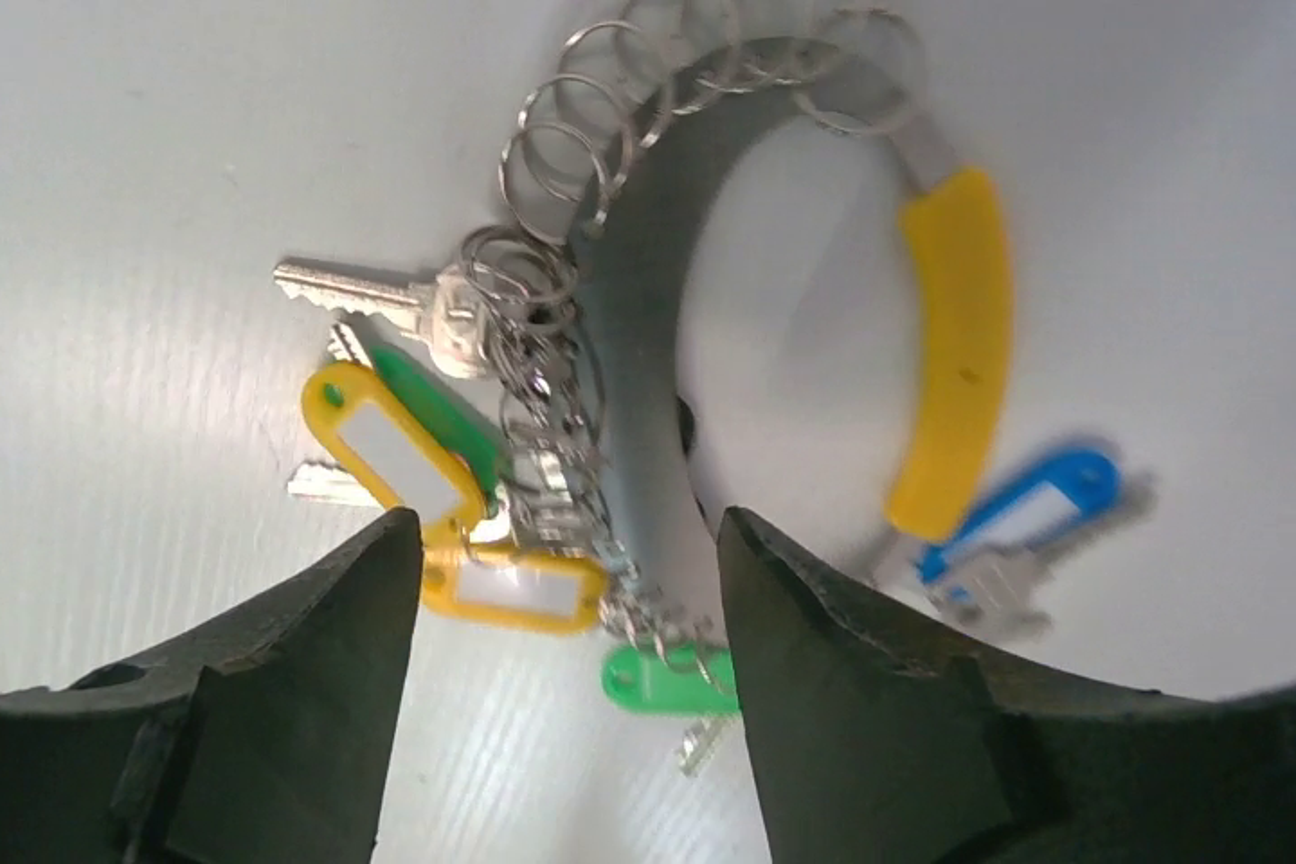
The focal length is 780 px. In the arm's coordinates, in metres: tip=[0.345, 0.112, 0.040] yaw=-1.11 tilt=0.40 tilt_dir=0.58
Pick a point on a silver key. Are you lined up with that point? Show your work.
Silver key: at (434, 310)
Where the gripper would land: (574, 456)
Offset right in the picture ≈ -0.029 m
Offset up in the picture ≈ 0.033 m
Picture right, in the arm's axes = (cos(yaw), sin(yaw)) = (cos(-1.11), sin(-1.11)) = (0.445, -0.896)
Picture up, in the arm's axes = (-sin(yaw), cos(yaw)) = (0.896, 0.445)
Move = offset right * picture right + offset up * picture up = -0.029 * (0.445, -0.896) + 0.033 * (0.896, 0.445) = (0.017, 0.041) m
Target = tip + move = (0.345, 0.112) + (0.017, 0.041) = (0.362, 0.153) m
Distance to move = sqrt(0.017^2 + 0.041^2) = 0.044 m
Lined up (within 0.02 m)? 0.044 >= 0.02, so no
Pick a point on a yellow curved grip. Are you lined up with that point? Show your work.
Yellow curved grip: at (949, 220)
Where the gripper would land: (574, 456)
Offset right in the picture ≈ 0.070 m
Offset up in the picture ≈ 0.053 m
Picture right, in the arm's axes = (cos(yaw), sin(yaw)) = (cos(-1.11), sin(-1.11)) = (0.445, -0.896)
Picture up, in the arm's axes = (-sin(yaw), cos(yaw)) = (0.896, 0.445)
Move = offset right * picture right + offset up * picture up = 0.070 * (0.445, -0.896) + 0.053 * (0.896, 0.445) = (0.079, -0.039) m
Target = tip + move = (0.345, 0.112) + (0.079, -0.039) = (0.424, 0.073) m
Distance to move = sqrt(0.079^2 + (-0.039)^2) = 0.088 m
Lined up (within 0.02 m)? 0.088 >= 0.02, so no
